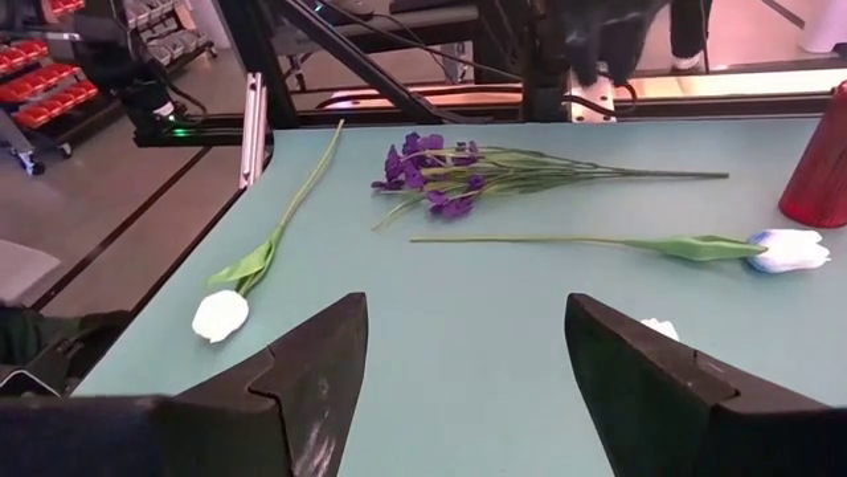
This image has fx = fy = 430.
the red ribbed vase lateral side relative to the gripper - Right.
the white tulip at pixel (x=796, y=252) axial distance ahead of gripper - 19.8 centimetres.
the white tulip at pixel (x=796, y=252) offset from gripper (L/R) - 26.2 centimetres right.
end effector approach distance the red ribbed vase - 24.8 centimetres.
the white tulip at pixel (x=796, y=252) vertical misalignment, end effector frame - 6.3 centimetres down.
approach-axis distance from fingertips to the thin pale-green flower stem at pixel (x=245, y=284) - 26.7 centimetres.
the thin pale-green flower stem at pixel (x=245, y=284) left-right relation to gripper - Left.
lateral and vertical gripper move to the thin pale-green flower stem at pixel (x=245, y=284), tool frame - 18.4 centimetres left, then 12.3 centimetres down.
